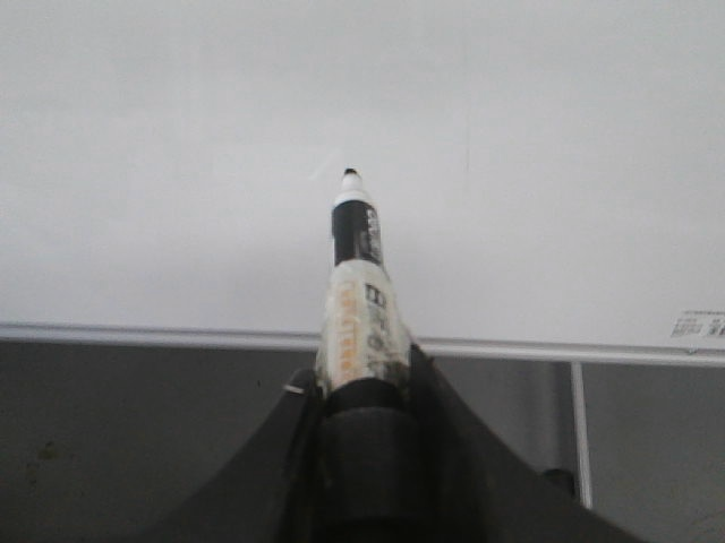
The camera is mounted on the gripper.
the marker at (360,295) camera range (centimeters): 12.4
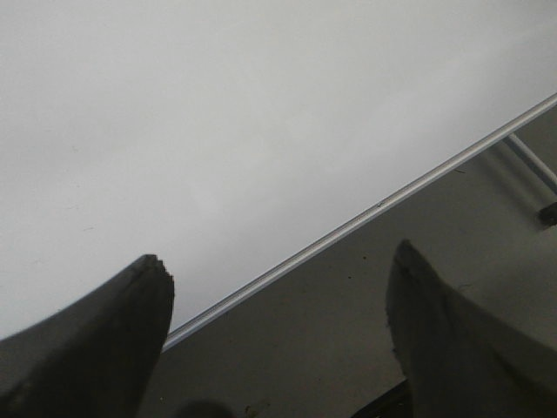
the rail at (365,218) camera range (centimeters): 49.3
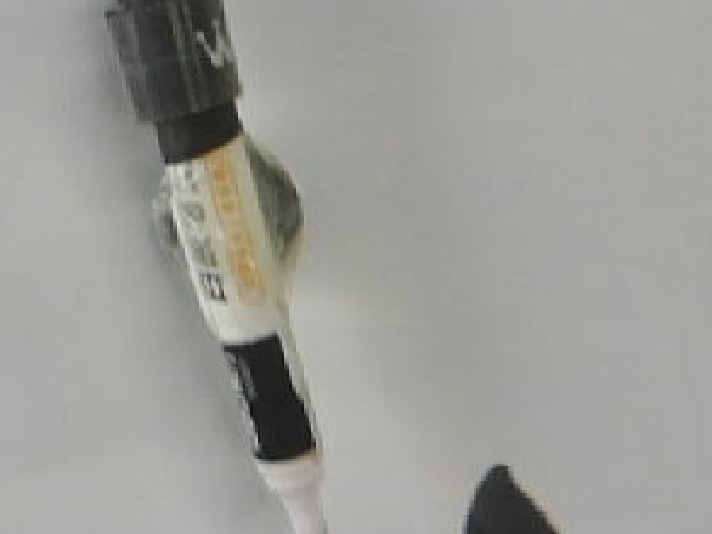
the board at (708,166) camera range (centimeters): 26.2
